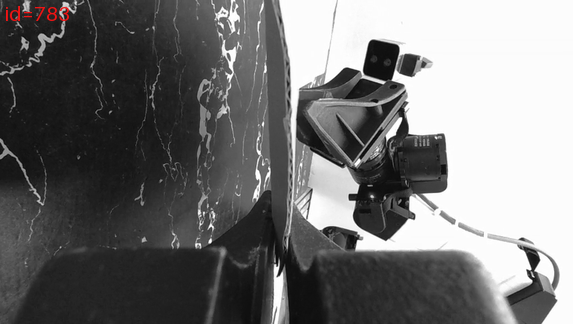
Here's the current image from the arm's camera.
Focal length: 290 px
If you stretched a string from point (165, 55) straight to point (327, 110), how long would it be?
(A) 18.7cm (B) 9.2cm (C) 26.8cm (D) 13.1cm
D
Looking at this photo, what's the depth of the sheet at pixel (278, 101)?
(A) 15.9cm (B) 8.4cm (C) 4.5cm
B
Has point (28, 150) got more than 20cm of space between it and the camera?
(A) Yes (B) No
B
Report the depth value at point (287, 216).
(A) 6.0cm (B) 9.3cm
B
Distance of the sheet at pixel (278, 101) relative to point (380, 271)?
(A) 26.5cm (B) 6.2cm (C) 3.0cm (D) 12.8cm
B
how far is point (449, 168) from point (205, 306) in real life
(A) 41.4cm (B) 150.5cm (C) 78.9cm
C
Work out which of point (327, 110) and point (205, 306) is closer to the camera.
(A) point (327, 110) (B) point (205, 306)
B
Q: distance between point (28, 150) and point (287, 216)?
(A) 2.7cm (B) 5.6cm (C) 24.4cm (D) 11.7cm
D
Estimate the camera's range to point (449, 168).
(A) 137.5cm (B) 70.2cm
B
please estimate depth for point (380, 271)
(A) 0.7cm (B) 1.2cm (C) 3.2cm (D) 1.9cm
C
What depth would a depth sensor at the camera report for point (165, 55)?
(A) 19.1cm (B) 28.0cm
A
